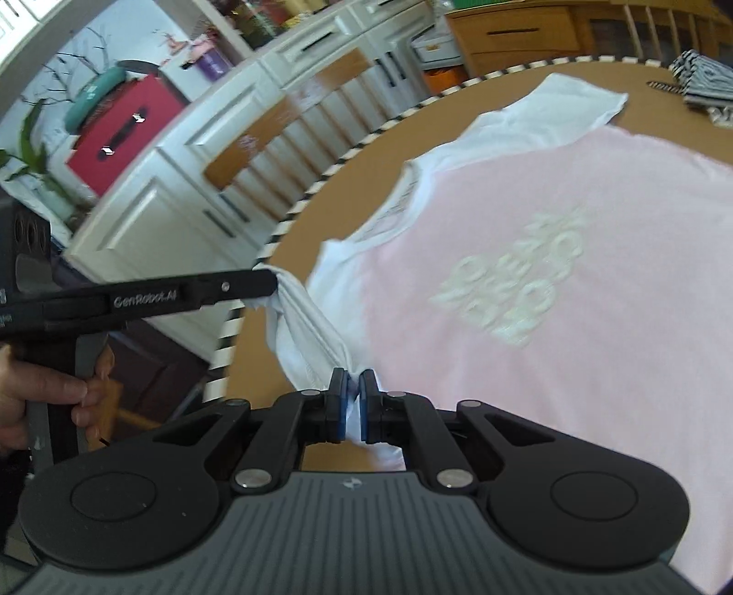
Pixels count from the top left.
Say which is nearer to the lens: the point at 371,59 or the point at 223,493. That's the point at 223,493.
Tell which is farther away: the point at 627,397 or the point at 511,105. I'd go with the point at 511,105.
distance the point at 387,403 and the point at 371,59 About 136.0 cm apart.
How far is the point at 223,493 to the point at 153,241? It's about 109.4 cm.
Between the point at 511,105 and the point at 588,145, what's the distance? roughly 15.2 cm
How far is the point at 588,145 from where the picture was taken? 26.5 cm or so.
